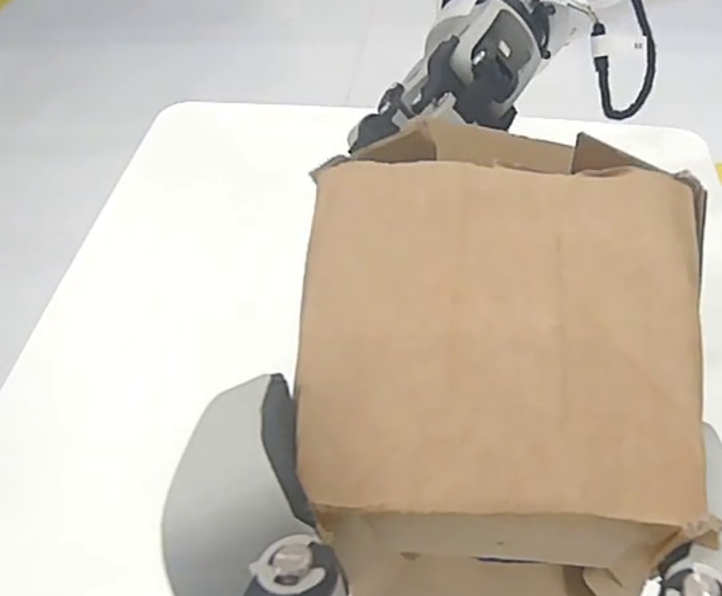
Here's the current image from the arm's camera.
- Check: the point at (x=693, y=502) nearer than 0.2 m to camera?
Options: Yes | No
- Yes
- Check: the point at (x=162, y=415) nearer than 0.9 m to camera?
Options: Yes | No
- Yes
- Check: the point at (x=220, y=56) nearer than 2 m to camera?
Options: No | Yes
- No
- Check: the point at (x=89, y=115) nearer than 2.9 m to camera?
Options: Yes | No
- Yes
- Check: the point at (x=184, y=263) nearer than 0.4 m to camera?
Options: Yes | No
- No
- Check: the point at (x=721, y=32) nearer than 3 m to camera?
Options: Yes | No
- Yes
